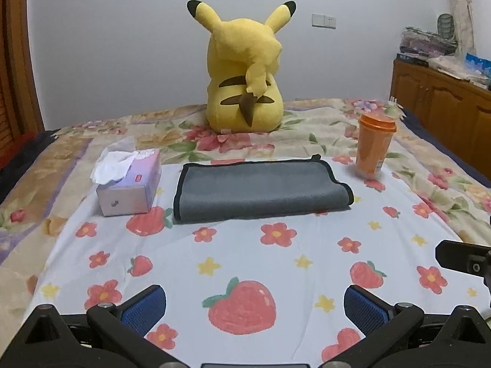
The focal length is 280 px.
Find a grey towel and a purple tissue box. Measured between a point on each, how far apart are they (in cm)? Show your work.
Grey towel: pixel (260, 191), depth ≈ 47.9 cm
Purple tissue box: pixel (129, 182), depth ≈ 41.7 cm
Offset across the image ≈ 21.4 cm
Depth offset = 47.9 − 41.7 = 6.2 cm
Straight-line distance = √(offset across the image² + depth offset²) = √(21.4² + 6.2²) = 22.3 cm
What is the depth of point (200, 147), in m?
0.711
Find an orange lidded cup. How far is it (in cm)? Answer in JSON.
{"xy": [374, 144], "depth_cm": 51.0}
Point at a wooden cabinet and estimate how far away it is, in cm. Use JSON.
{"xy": [478, 133], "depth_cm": 105.8}
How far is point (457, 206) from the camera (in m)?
0.501
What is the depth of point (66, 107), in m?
1.435
